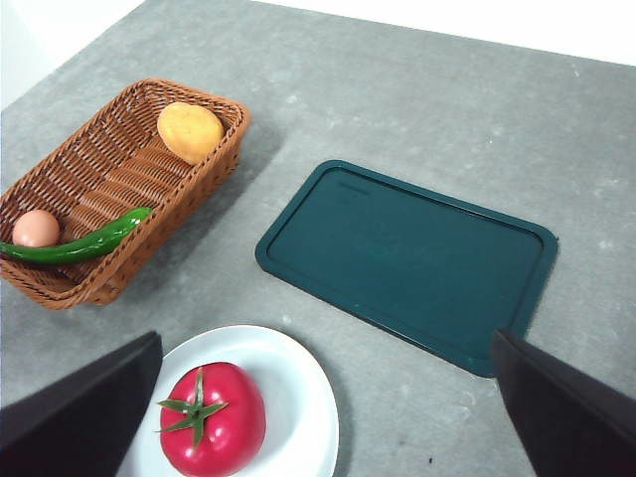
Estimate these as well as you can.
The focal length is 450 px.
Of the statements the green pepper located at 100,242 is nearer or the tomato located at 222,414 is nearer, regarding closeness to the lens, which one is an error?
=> the green pepper is nearer
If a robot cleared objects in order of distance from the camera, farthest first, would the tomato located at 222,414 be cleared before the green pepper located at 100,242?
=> no
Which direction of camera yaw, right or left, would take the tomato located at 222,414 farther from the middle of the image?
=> right
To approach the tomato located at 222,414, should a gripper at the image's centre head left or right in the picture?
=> left
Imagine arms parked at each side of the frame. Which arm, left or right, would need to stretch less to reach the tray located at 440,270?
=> right
